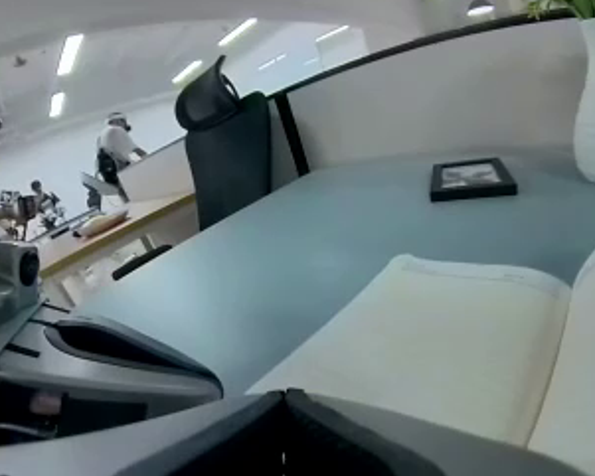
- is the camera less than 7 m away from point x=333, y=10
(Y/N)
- Y
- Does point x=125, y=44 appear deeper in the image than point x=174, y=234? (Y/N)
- Y
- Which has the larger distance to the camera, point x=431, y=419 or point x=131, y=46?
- point x=131, y=46
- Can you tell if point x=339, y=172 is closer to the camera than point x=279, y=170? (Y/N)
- Y
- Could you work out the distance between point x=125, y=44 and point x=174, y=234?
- 4.0 m
